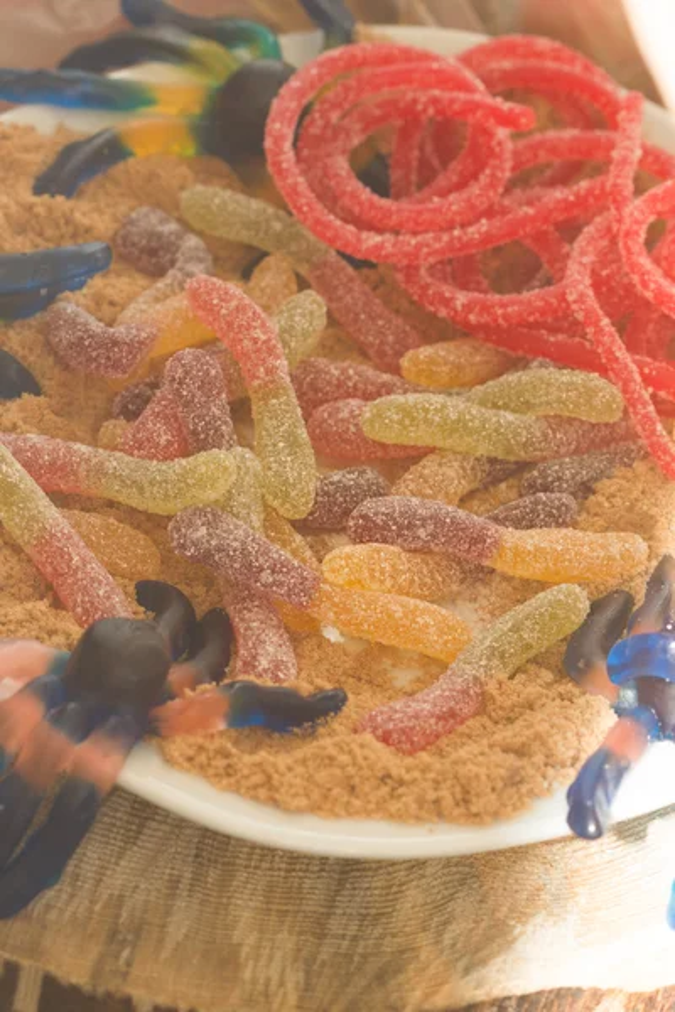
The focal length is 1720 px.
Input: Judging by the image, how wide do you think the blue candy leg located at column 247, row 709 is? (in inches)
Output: around 0.3 inches
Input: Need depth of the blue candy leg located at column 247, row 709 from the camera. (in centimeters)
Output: around 34.5 centimeters
